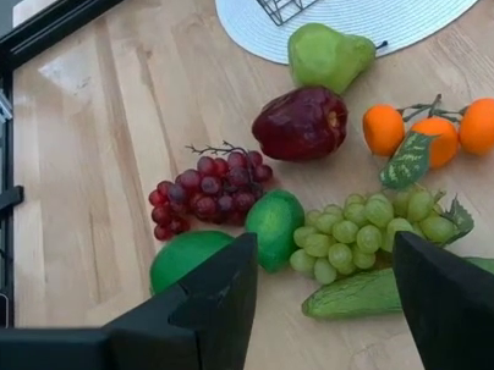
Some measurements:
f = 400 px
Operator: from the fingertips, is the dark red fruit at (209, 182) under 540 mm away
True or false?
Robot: true
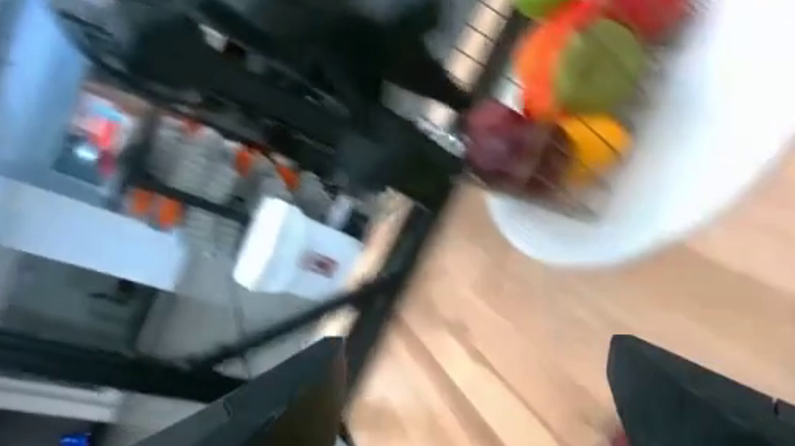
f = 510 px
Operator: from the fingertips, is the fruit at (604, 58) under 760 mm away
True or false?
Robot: true
